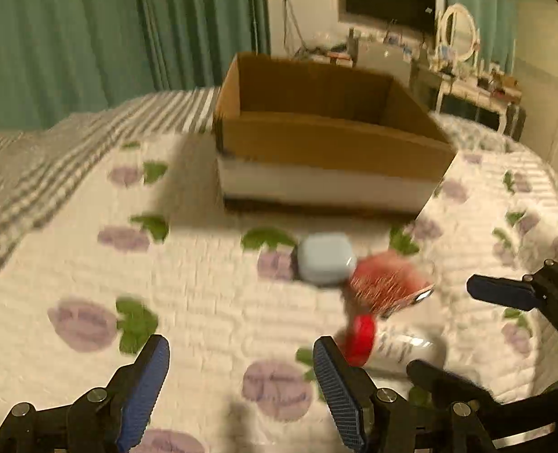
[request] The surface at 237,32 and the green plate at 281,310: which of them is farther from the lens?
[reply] green plate not visible
[request] Which is nearer to us in this shot, the cardboard box at 332,150 or the surface at 393,62?
[reply] the cardboard box at 332,150
[request] Is there a bed in view?
[reply] yes
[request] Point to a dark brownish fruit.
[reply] dark brownish fruit not found
[request] Is there a red-capped bottle in this image?
[reply] yes
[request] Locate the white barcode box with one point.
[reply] not in view
